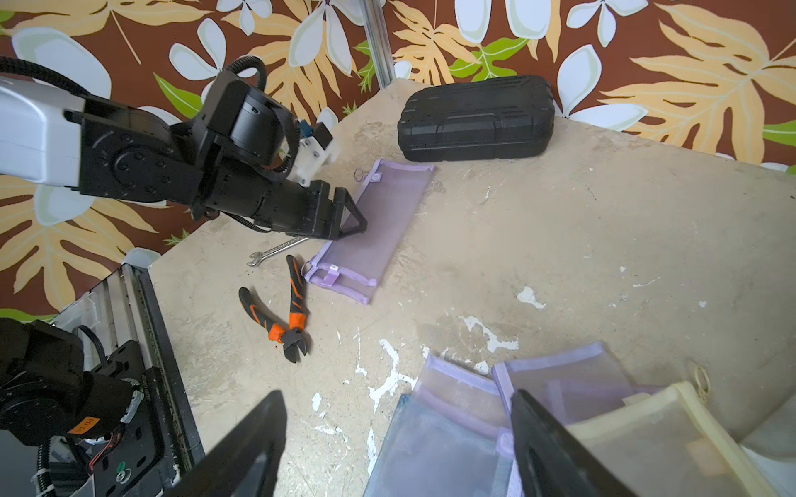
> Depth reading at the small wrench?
Around 0.476 m.
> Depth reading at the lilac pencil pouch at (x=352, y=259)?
Around 0.423 m.
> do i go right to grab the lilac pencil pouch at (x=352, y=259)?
No.
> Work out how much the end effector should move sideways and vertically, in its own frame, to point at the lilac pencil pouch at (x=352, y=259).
Left 0.069 m and down 0.116 m.
